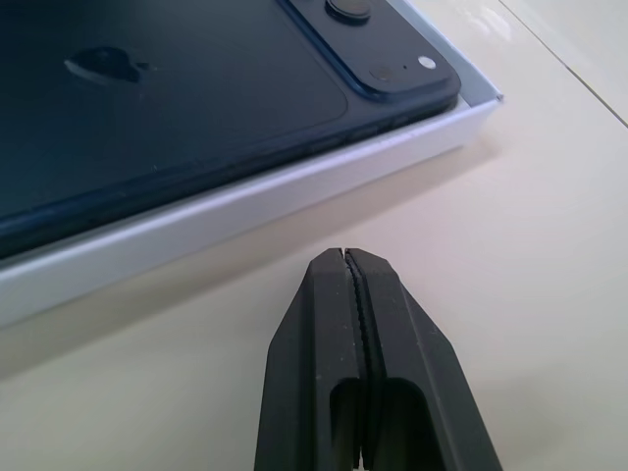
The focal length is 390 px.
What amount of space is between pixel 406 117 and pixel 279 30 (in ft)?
0.162

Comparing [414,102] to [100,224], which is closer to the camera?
[100,224]

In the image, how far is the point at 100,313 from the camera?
9.1cm

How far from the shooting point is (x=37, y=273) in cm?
7.6

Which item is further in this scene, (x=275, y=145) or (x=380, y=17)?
(x=380, y=17)

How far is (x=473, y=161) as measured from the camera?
0.485 feet

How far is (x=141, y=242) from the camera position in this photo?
3.33 inches

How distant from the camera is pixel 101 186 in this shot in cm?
8.1

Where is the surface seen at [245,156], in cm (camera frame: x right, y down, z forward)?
(-1.5, -1.8, 9.2)

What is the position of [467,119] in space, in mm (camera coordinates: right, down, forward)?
(53, -38, 129)

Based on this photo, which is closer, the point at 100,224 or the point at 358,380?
the point at 358,380

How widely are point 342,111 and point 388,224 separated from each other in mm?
39

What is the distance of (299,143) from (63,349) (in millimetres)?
75

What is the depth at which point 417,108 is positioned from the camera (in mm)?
118

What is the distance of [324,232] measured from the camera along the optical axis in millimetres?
118

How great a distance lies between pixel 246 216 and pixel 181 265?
0.021 metres

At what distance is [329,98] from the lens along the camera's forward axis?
0.360ft
